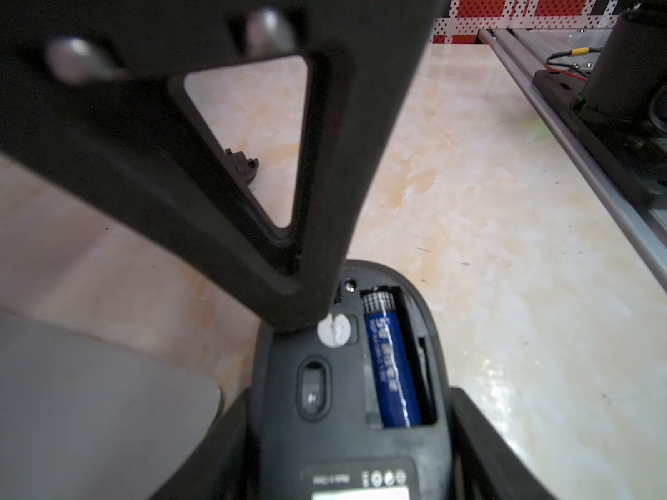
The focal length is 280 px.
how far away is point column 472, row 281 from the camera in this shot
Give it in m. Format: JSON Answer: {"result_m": 0.131}
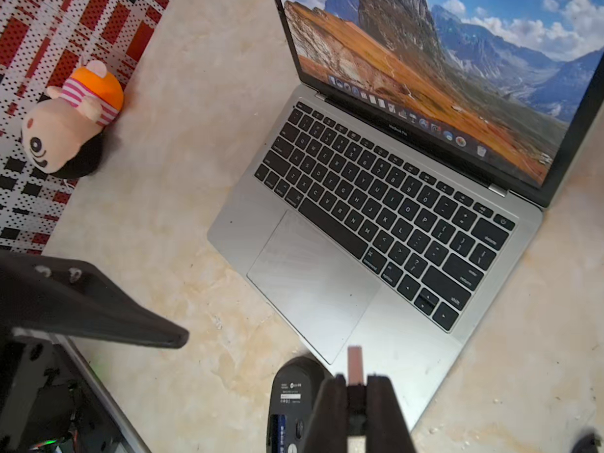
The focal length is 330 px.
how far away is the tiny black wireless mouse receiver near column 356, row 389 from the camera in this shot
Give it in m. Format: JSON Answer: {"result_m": 0.089}
